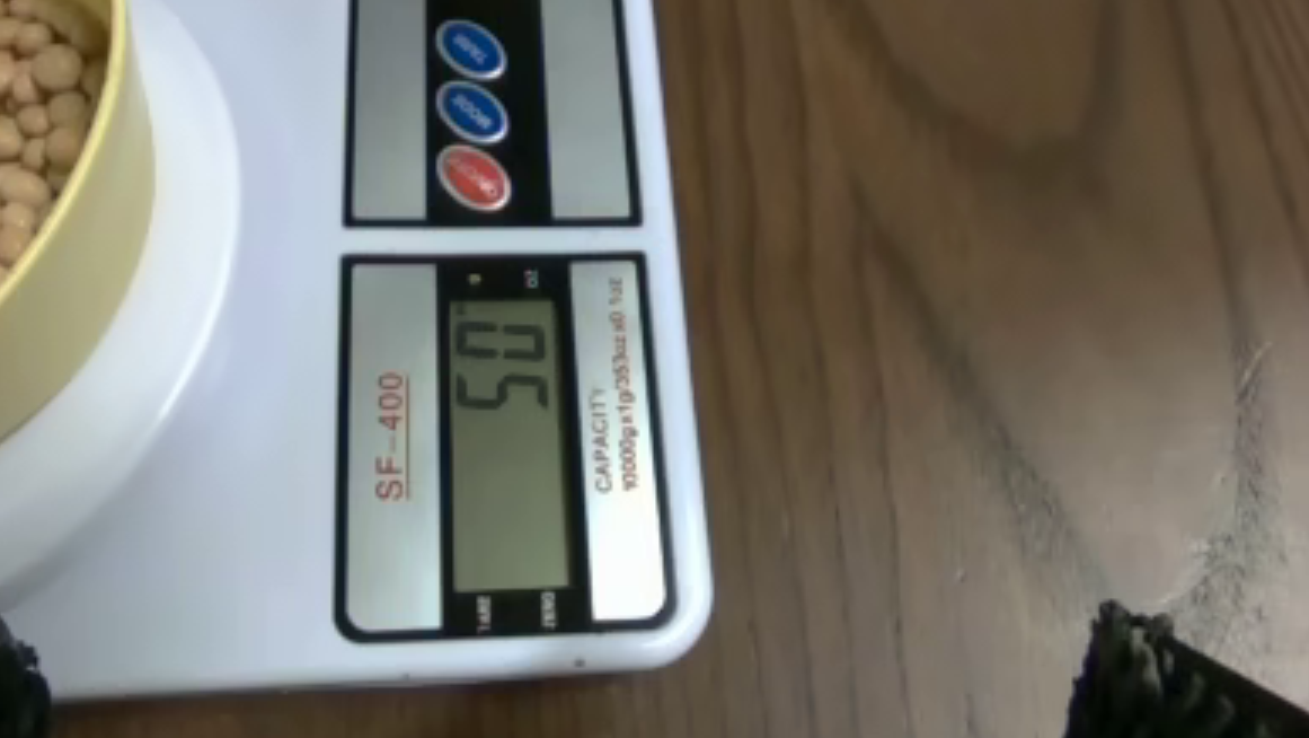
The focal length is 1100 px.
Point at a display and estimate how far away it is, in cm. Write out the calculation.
Location: (509, 543)
Opposite edges: (505, 303), (511, 587)
Apparent span = √((511 - 505)² + (587 - 303)²) = 284 px
Physical span ≈ 5.0 cm
Distance from the camera = focal length · physical span / apparent span = 1100 · 5.0 / 284 = 19.4 cm
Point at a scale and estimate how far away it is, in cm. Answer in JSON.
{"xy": [343, 485], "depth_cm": 18.5}
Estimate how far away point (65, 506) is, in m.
0.17
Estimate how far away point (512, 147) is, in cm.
21.5
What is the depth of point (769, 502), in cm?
20.4
